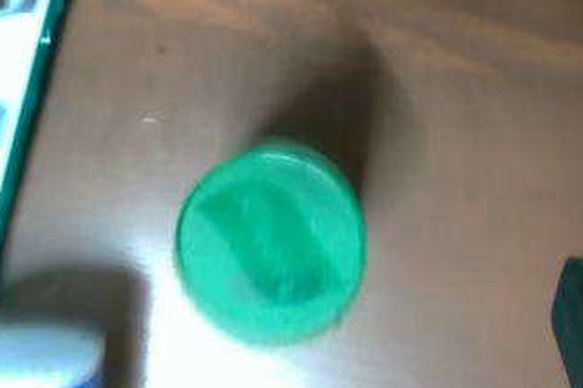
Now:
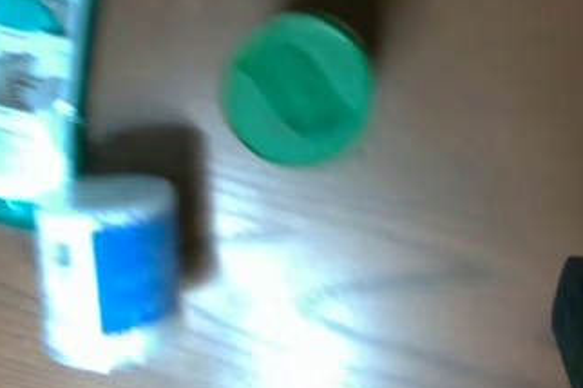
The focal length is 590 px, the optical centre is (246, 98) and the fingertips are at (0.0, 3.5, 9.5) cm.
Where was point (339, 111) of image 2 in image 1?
[322, 276]
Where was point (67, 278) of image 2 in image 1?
out of view
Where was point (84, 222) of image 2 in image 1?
out of view
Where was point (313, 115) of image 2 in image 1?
[288, 277]
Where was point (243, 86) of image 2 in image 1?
[203, 230]
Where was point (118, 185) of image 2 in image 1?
[33, 341]
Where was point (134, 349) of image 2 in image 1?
out of view
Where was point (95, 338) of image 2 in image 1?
out of view
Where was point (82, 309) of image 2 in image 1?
out of view
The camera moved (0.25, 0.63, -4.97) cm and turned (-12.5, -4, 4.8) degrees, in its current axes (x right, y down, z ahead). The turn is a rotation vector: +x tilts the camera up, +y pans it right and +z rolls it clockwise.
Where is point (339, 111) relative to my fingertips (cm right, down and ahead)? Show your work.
Same point in image 1: (322, 276)
Lens distortion: small
With the camera's turn undone = (322, 276) rotated by (12.5, 4, -4.8) degrees = (370, 135)
Disparity in x = 370 - 339 = 31 px
Pixels from centre = 370 - 246 = 124 px
Depth = (focal length · move right - pixels from centre · move ahead) / disparity = (590 · 0.25 - 124 · (-4.97)) / 31 = (147.5 - (-616.28)) / 31 = 763.78 / 31 = 24.6 cm
Right of the camera = (x - centre x) · depth / focal length = (339 - 246) · 24.6 / 590 = 3.9 cm
Down from the camera = (y - centre y) · depth / focal length = (111 - 98) · 24.6 / 590 = 0.5 cm
Offset = (right, down, depth) - fingertips = (3.9, 0.5, 24.6) - (0.0, 3.5, 9.5) = (3.9, -3.0, 15.1) cm
Would the fingertips close on that exact spot? no
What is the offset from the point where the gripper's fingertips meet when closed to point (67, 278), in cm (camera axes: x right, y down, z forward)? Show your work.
Same point in image 1: out of view, so can't triangulate
Depth ≈ 29.7 cm
Right of the camera = (x - centre x) · depth / focal length = (67 - 246) · 29.7 / 590 = -9.0 cm
Down from the camera = (y - centre y) · depth / focal length = (278 - 98) · 29.7 / 590 = 9.1 cm
Offset = (right, down, depth) - fingertips = (-9.0, 9.1, 29.7) - (0.0, 3.5, 9.5) = (-9.0, 5.6, 20.2) cm
Would the fingertips close on that exact spot? no
